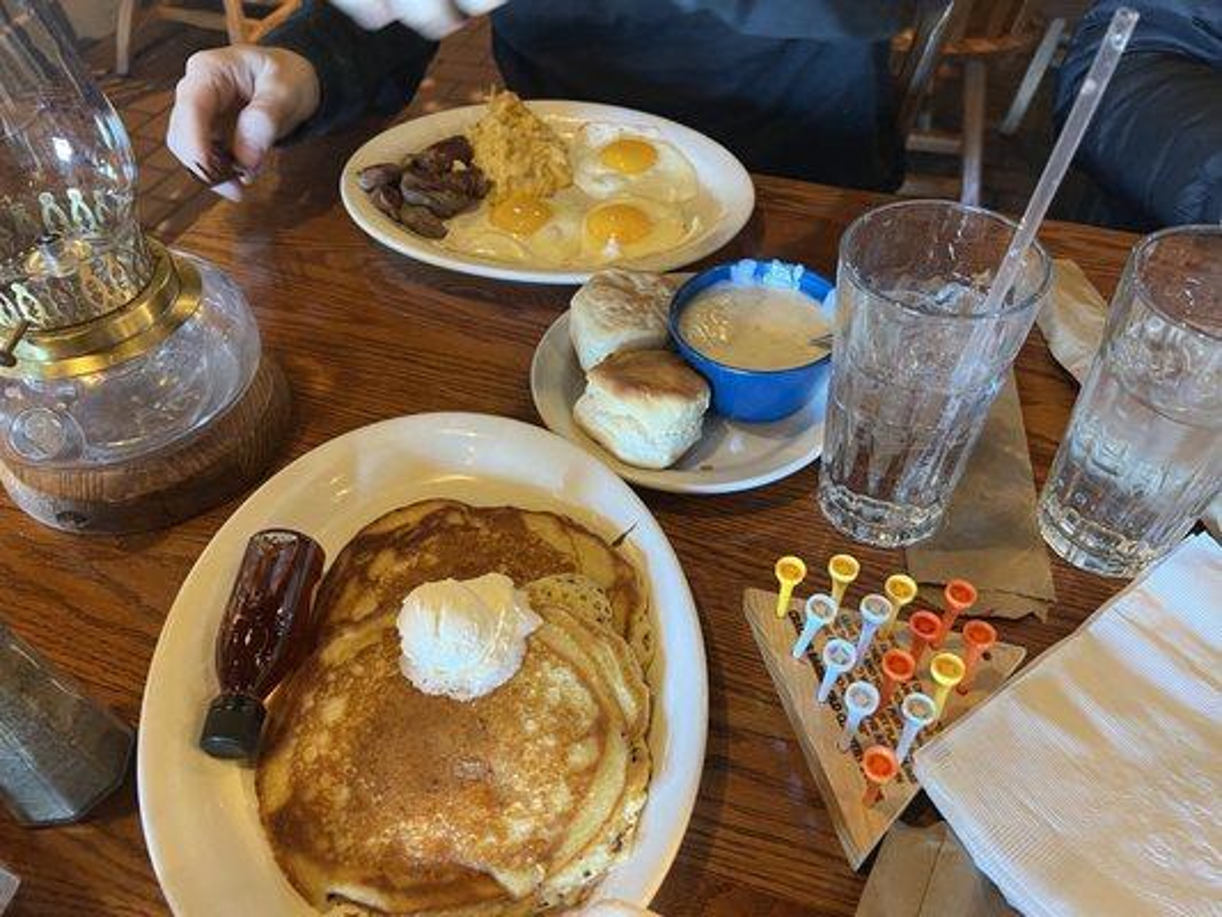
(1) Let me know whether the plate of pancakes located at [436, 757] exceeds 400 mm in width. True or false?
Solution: False.
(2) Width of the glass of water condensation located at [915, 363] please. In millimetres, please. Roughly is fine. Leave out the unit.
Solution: 79
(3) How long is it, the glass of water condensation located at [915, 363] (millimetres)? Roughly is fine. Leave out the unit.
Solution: 158
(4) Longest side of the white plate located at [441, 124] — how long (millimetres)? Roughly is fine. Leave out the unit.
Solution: 255
